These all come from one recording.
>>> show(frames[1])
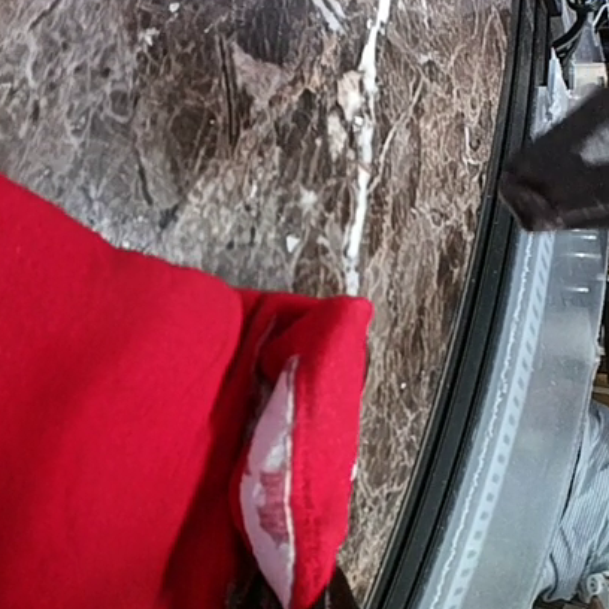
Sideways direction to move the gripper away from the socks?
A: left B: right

B

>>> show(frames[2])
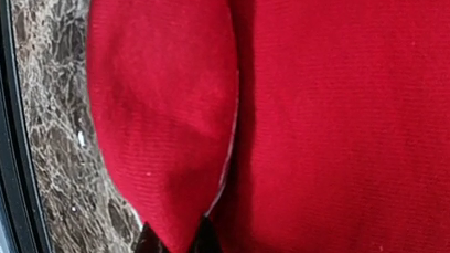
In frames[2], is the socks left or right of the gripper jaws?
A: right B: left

A

